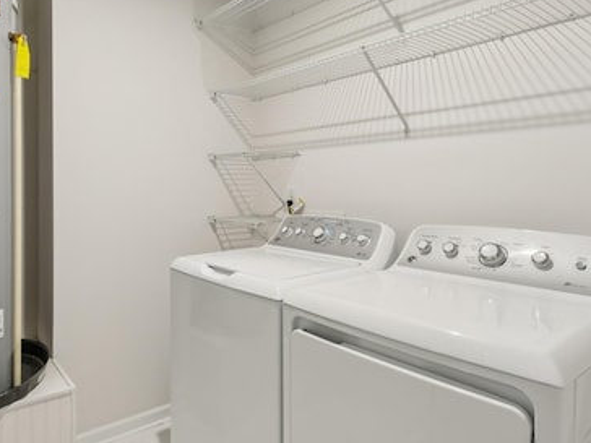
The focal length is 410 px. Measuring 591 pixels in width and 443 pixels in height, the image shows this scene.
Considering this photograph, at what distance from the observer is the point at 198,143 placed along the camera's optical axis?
227 cm

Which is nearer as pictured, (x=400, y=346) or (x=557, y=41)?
(x=400, y=346)

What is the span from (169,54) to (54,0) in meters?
0.60

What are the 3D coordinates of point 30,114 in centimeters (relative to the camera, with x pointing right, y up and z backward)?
(-136, 55, -191)

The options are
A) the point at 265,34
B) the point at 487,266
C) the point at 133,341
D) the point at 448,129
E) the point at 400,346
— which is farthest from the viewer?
the point at 265,34

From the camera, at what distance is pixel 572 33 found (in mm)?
1403

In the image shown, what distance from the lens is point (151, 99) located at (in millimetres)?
2052

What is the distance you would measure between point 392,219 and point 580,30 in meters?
0.91

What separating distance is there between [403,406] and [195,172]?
168cm

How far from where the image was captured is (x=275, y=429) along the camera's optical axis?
4.11ft

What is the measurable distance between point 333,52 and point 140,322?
1.69 metres

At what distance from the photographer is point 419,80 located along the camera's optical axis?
178cm

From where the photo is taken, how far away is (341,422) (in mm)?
1066

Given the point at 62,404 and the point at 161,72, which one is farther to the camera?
the point at 161,72

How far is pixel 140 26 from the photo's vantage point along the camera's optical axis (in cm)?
198

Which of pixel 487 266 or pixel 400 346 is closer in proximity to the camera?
pixel 400 346

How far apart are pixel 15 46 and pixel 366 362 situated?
1.55 metres

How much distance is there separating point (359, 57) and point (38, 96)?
1.59 m

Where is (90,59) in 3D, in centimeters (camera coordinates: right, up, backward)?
(-99, 78, -181)

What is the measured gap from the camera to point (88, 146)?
6.02 ft

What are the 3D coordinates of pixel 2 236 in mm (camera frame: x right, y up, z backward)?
(-1039, -51, -1341)

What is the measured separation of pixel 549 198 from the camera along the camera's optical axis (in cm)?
148

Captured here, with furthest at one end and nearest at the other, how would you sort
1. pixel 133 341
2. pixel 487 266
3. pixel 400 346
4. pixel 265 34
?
1. pixel 265 34
2. pixel 133 341
3. pixel 487 266
4. pixel 400 346
